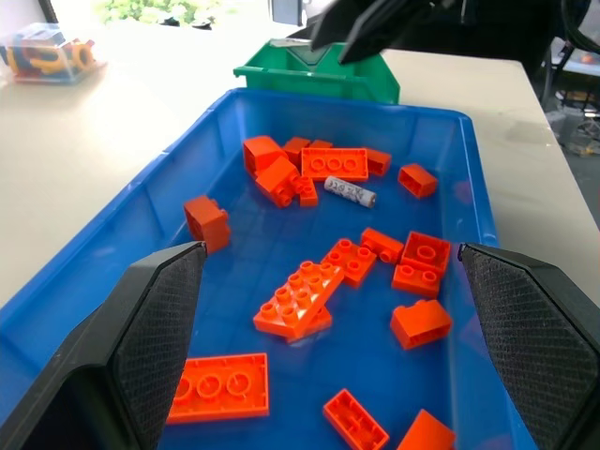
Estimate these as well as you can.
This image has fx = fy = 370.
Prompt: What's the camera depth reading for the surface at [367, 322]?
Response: About 22.7 centimetres from the camera.

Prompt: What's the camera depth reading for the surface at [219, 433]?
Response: About 18.1 centimetres from the camera.

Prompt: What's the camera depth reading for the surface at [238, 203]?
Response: About 31.5 centimetres from the camera.

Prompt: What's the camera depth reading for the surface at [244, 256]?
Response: About 27.0 centimetres from the camera.

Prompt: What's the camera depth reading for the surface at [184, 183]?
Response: About 28.8 centimetres from the camera.

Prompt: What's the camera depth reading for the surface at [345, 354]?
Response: About 21.1 centimetres from the camera.

